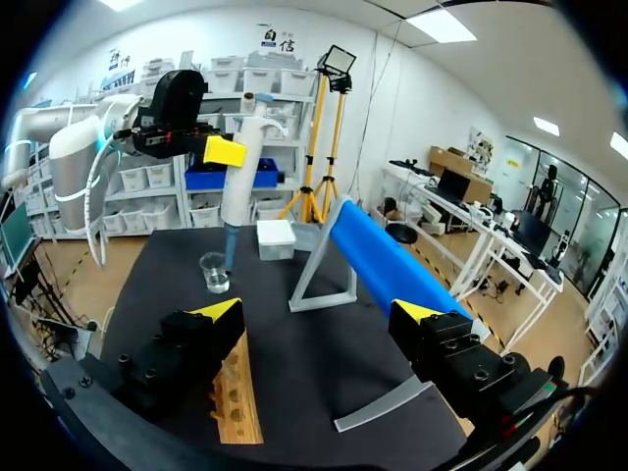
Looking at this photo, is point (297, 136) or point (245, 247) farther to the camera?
point (297, 136)

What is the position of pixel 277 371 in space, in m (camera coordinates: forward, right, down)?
(0.309, -0.075, 0.259)

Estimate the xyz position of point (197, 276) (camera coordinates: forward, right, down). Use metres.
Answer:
(0.481, -0.325, 0.125)

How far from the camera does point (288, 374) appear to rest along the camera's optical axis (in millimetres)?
307

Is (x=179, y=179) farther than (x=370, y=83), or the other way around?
(x=370, y=83)

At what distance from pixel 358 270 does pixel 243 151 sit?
20.3cm

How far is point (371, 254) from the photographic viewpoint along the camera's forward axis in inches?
10.13

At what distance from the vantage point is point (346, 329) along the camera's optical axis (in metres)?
0.415

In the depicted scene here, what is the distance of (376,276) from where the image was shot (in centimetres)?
24.1

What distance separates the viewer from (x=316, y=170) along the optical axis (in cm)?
240.7

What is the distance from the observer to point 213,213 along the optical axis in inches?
70.63

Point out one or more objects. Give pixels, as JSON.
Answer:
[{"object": "beaker", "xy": [214, 272]}]

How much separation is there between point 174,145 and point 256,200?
2.006m

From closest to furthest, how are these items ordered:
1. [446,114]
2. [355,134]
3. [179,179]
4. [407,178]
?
[179,179] < [407,178] < [355,134] < [446,114]

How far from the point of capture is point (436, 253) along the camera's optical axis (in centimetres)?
224.6

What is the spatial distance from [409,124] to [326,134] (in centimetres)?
130.9

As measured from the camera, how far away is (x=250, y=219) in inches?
79.54

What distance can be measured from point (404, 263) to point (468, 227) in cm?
381.7
